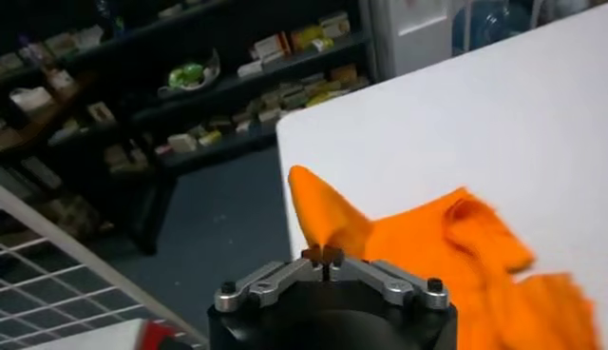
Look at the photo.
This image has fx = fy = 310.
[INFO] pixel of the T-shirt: (456, 258)
